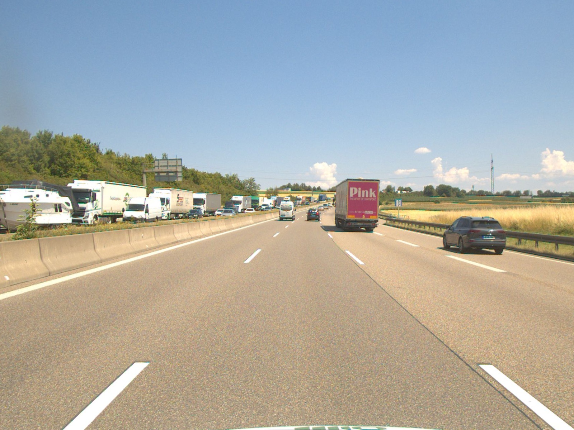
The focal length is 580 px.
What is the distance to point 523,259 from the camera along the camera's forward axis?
1994 centimetres

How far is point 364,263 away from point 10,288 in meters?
10.1

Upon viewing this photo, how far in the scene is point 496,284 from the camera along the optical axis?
12.8 metres

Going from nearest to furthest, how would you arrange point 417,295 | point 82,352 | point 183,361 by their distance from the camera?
1. point 183,361
2. point 82,352
3. point 417,295

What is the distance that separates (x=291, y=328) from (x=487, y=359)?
8.45 feet

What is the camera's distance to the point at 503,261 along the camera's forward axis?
19.1 meters

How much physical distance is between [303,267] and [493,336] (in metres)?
9.36

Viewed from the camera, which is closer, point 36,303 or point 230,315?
point 230,315

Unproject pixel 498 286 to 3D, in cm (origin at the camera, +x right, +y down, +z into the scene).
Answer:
(457, 149, 1239)

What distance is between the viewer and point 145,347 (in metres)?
6.57

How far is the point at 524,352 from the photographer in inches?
255

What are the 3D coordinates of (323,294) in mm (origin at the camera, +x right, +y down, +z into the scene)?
(692, 1445, 11038)

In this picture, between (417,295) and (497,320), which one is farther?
(417,295)

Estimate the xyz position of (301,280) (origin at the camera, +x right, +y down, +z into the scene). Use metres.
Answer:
(0.34, 1.43, 13.36)

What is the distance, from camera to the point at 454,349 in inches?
260

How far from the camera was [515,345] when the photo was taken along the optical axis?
680 cm

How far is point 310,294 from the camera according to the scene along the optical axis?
10.9m

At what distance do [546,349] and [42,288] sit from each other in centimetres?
898

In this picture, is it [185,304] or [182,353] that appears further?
[185,304]

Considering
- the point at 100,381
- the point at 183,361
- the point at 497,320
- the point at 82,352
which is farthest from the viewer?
the point at 497,320

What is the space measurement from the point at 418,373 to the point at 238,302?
4829 mm

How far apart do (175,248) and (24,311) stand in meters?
14.6

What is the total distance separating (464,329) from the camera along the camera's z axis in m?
7.82
